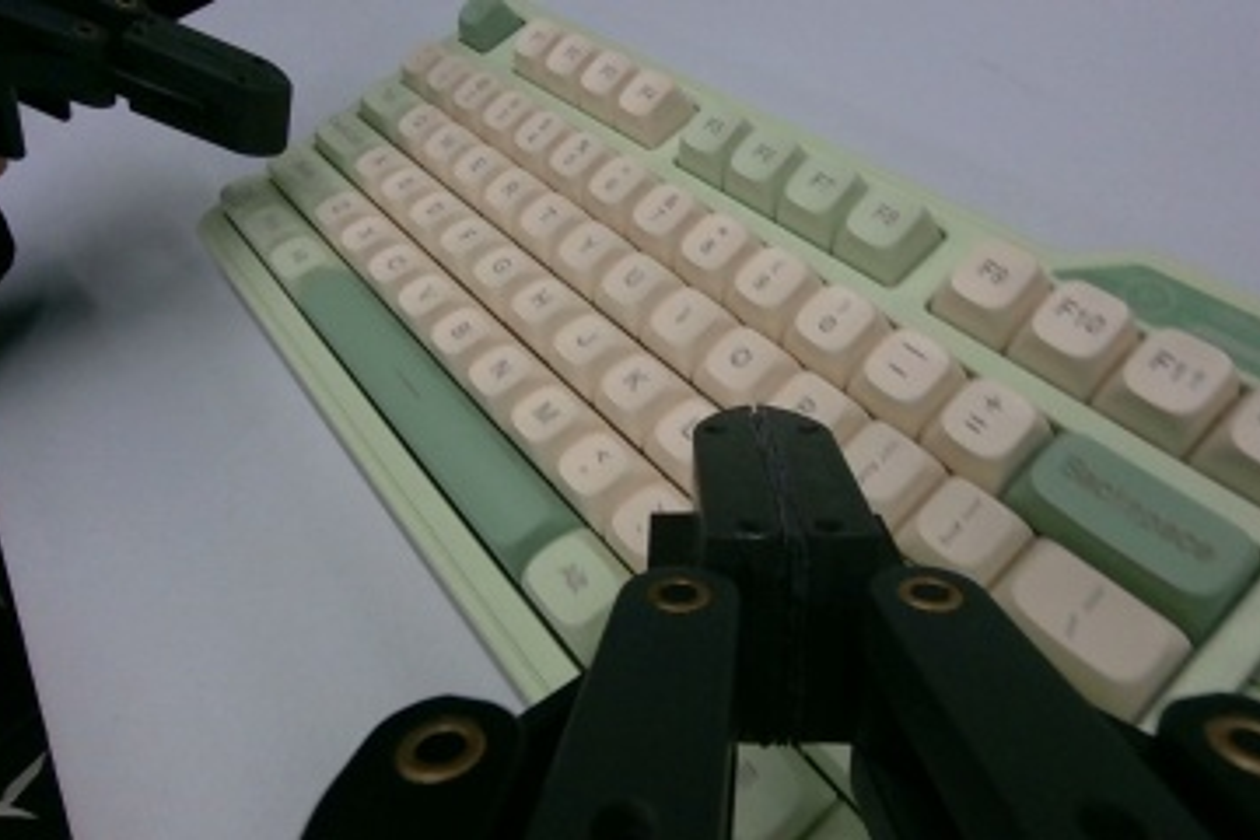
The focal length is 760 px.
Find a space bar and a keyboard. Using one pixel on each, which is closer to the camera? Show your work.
Space bar: at (512, 505), depth ~ 15.8 cm
Keyboard: at (558, 257), depth ~ 19.6 cm
Compare the depths: 15.8 < 19.6
Closer: space bar
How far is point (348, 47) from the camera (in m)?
0.354
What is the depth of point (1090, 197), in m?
0.210
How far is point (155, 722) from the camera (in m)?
0.177
